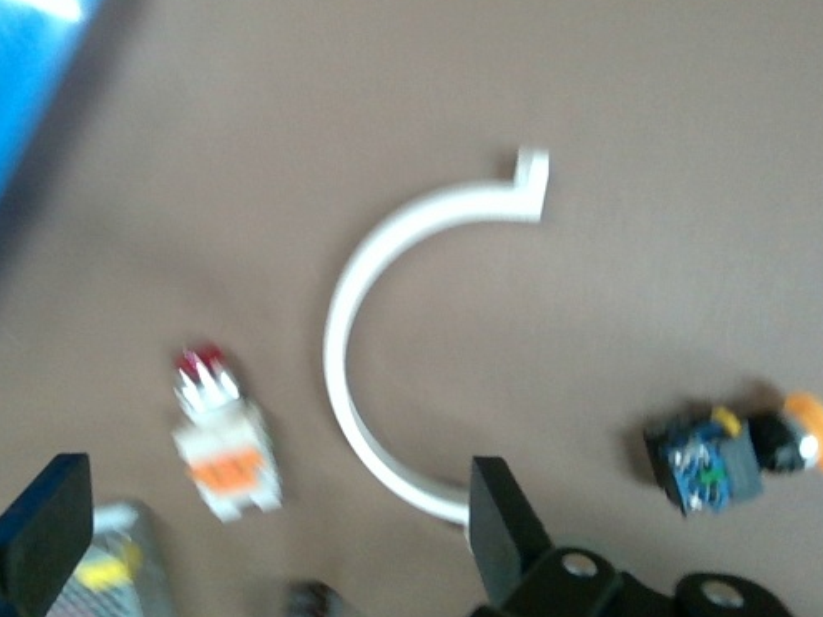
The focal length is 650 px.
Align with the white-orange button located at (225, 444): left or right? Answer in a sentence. Relative to the gripper, the white-orange button located at (225, 444) is on the left.
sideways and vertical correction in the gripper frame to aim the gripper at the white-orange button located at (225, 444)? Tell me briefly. Move 35 mm to the left and 43 mm down.
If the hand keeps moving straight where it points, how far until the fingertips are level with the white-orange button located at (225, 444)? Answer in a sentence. The fingertips would come level with the white-orange button located at (225, 444) after a forward move of 137 mm.
